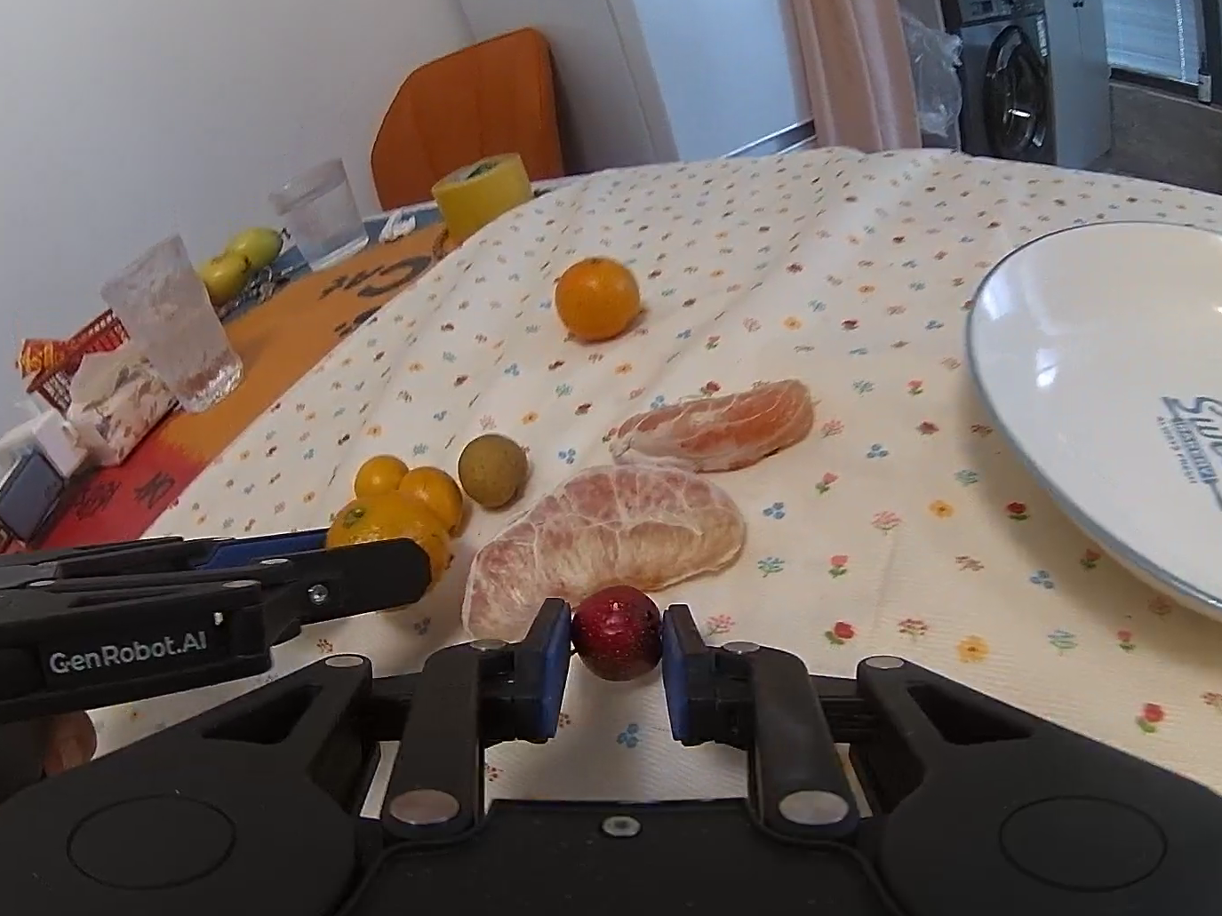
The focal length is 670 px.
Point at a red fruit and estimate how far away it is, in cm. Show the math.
Location: (618, 623)
Edges: (616, 585), (616, 681)
Size in the image = 681 - 585 = 96 px
Actual size ≈ 2.0 cm
Distance from the camera = focal length · actual size / size in the image = 670 · 2.0 / 96 = 14.0 cm
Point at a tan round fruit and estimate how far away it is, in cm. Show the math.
Location: (491, 462)
Edges: (464, 447), (519, 491)
Size in the image = √((519 - 464)² + (491 - 447)²) = 70 px
Actual size ≈ 2.6 cm
Distance from the camera = focal length · actual size / size in the image = 670 · 2.6 / 70 = 24.9 cm
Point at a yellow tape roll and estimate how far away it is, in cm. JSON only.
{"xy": [475, 194], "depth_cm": 49.4}
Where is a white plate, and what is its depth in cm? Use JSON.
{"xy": [1142, 362], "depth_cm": 19.0}
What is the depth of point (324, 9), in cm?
96.9
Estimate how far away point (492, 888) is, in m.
0.046
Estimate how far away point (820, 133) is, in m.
1.064
